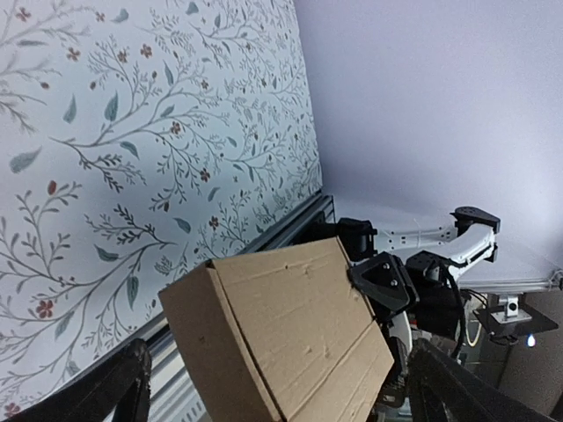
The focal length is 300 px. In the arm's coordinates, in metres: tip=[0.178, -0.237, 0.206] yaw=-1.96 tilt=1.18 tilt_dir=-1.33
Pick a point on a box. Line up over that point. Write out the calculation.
Box: pixel (280, 342)
Where the gripper would land: (49, 289)
Gap right in the picture ≈ 0.055 m
Gap up in the picture ≈ -0.012 m
Picture right, in the arm's axes = (cos(yaw), sin(yaw)) = (cos(-1.96), sin(-1.96)) = (-0.379, -0.925)
Picture up, in the arm's axes = (-sin(yaw), cos(yaw)) = (0.925, -0.379)
Move = gap right × picture right + gap up × picture up = 0.055 × (-0.379, -0.925) + (-0.012) × (0.925, -0.379) = (-0.032, -0.046) m
Target = tip + move = (0.178, -0.237) + (-0.032, -0.046) = (0.146, -0.283) m
Distance to move = √((-0.032)² + (-0.046)²) = 0.056 m
Lined up already (within 0.02 m)? 0.056 ≥ 0.02, so no
